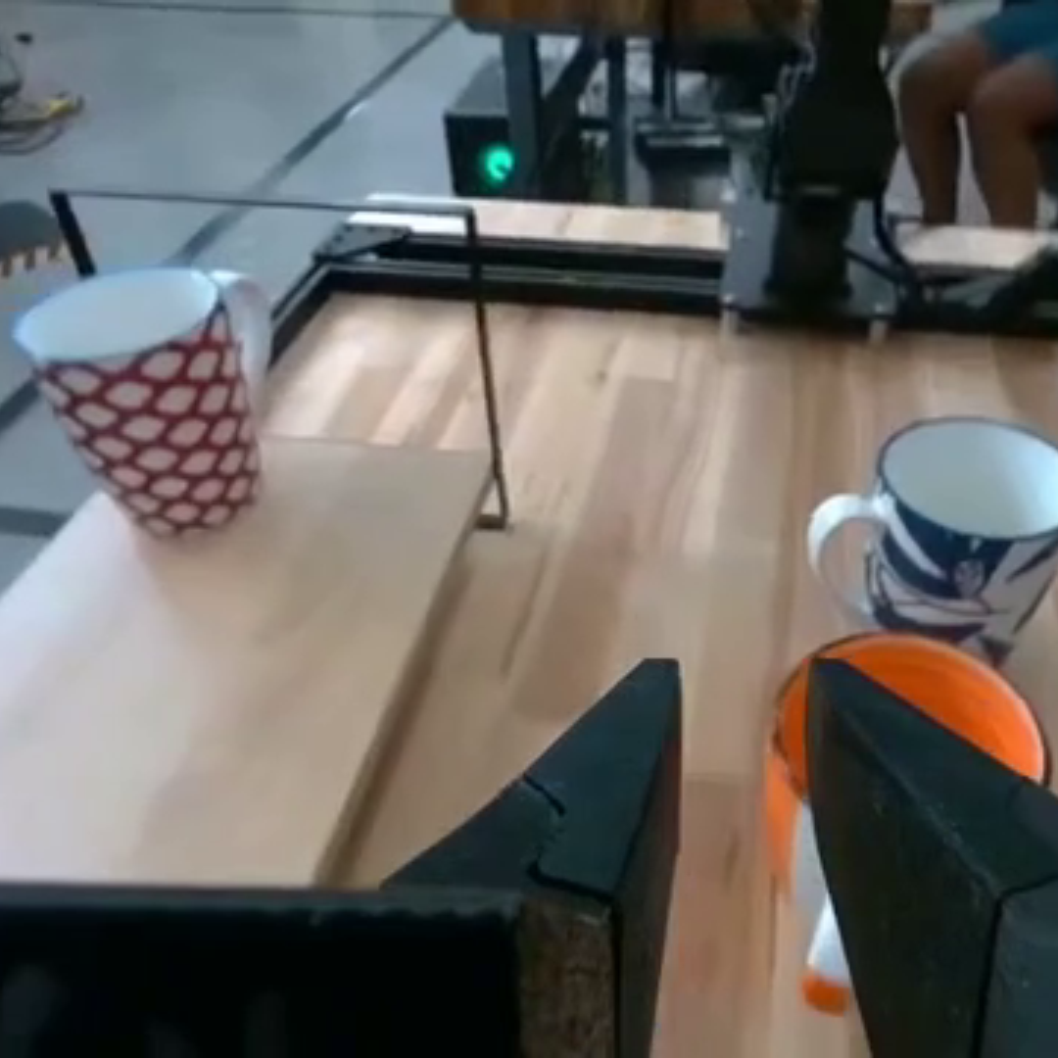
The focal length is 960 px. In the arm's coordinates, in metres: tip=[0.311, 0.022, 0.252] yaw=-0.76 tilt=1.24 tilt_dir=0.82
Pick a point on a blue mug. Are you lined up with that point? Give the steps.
Blue mug: at (971, 504)
Spot straight below the gripper: below the image
Offset right in the image: about 0.117 m
Offset up in the image: about 0.259 m
Image right, in the arm's axes = (cos(yaw), sin(yaw)) = (cos(-0.76), sin(-0.76)) = (0.725, -0.689)
Image up, in the arm's axes = (-sin(yaw), cos(yaw)) = (0.689, 0.725)
Move = offset right * image right + offset up * image up = 0.117 * (0.725, -0.689) + 0.259 * (0.689, 0.725) = (0.263, 0.107) m
New position = tip + move = (0.311, 0.022) + (0.263, 0.107) = (0.574, 0.129) m
Distance to move = sqrt(0.263^2 + 0.107^2) = 0.284 m
Lined up (within 0.02 m)? 0.284 >= 0.02, so no
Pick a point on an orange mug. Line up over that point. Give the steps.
Orange mug: at (950, 686)
Spot straight below the gripper: below the image
Offset right in the image: about 0.083 m
Offset up in the image: about 0.151 m
Image right, in the arm's axes = (cos(yaw), sin(yaw)) = (cos(-0.76), sin(-0.76)) = (0.725, -0.689)
Image up, in the arm's axes = (-sin(yaw), cos(yaw)) = (0.689, 0.725)
Move = offset right * image right + offset up * image up = 0.083 * (0.725, -0.689) + 0.151 * (0.689, 0.725) = (0.164, 0.052) m
New position = tip + move = (0.311, 0.022) + (0.164, 0.052) = (0.475, 0.074) m
Distance to move = sqrt(0.164^2 + 0.052^2) = 0.172 m
Already lined up (within 0.02 m)? 0.172 >= 0.02, so no
